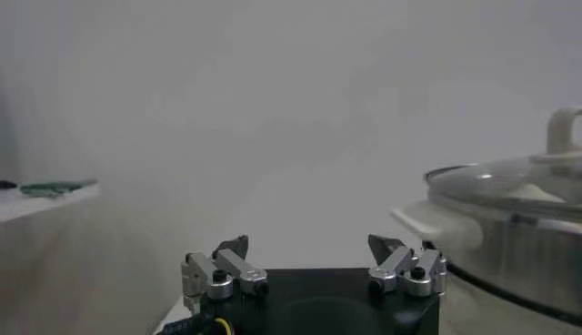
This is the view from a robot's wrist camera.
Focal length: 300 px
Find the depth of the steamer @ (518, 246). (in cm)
20.0 cm
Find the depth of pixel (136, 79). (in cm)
56.7 cm
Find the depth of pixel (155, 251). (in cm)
60.9 cm
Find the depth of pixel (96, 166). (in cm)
58.9 cm
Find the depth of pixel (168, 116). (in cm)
57.6 cm
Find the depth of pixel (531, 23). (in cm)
54.6 cm
